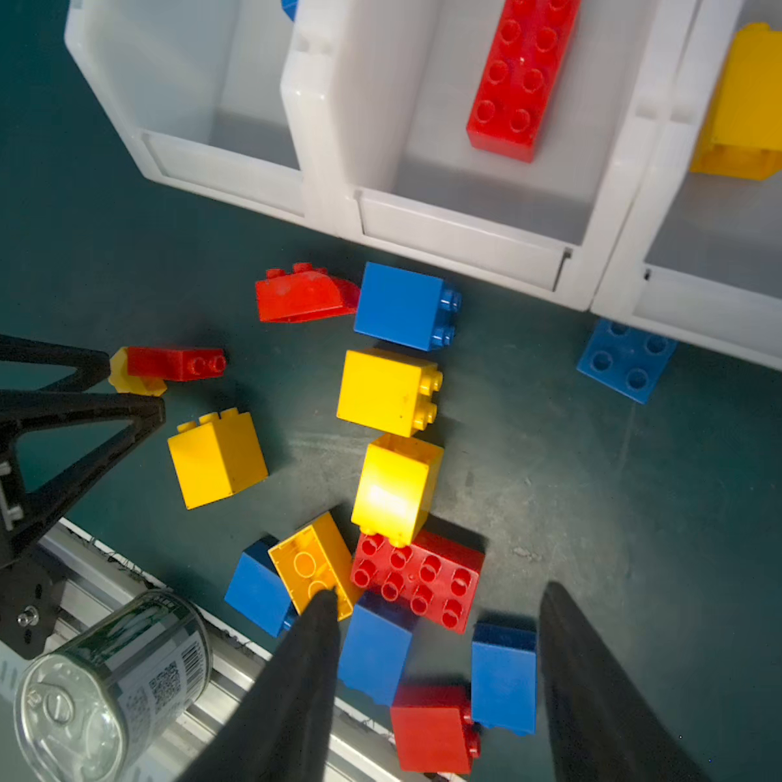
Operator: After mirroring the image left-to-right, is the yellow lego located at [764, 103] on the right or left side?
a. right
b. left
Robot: b. left
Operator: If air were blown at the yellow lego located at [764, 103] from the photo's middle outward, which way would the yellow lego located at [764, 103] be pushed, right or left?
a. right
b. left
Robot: a. right
